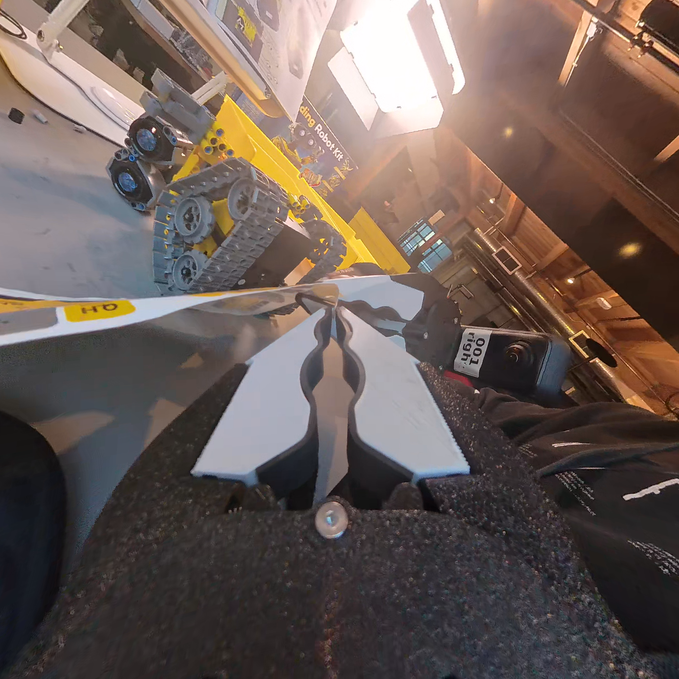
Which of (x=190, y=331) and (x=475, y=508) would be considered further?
(x=190, y=331)

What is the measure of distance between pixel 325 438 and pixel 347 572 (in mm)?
246

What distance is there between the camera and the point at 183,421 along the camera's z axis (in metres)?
0.076

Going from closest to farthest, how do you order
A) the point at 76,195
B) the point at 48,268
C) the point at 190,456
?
the point at 190,456, the point at 48,268, the point at 76,195

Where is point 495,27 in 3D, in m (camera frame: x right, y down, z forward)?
(1.795, -3.600, 3.282)

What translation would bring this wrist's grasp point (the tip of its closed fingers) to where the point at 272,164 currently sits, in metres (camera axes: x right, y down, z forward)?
(-0.158, -0.397, 0.519)

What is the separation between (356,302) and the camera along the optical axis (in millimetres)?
181

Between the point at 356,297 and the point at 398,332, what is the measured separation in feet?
0.165

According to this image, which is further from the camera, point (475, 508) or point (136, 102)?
point (136, 102)

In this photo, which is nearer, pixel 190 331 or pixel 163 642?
pixel 163 642

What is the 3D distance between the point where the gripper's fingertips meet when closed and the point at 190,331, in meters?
0.147

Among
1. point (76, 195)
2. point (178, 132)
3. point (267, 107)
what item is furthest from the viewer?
point (267, 107)

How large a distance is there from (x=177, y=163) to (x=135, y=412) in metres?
0.227

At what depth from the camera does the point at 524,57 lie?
326.1 cm

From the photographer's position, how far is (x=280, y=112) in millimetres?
455

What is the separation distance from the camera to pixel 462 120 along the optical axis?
12.333ft

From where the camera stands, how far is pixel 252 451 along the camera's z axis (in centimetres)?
6.8

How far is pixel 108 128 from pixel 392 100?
70.3cm

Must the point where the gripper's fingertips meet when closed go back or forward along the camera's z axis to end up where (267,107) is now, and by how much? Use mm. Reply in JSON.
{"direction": "forward", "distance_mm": 282}

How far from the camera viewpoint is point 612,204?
3133mm

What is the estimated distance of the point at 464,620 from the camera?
41 millimetres

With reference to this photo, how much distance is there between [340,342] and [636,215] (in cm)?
442.9

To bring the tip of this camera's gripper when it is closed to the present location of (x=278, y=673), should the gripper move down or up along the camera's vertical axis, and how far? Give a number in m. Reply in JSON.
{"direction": "down", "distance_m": 0.058}

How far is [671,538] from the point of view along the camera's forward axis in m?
0.167

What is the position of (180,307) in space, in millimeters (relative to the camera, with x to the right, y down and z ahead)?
(-74, -15, 133)

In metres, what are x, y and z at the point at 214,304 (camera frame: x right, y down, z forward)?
(-0.068, -0.019, 0.155)

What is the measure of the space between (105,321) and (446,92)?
2.497ft
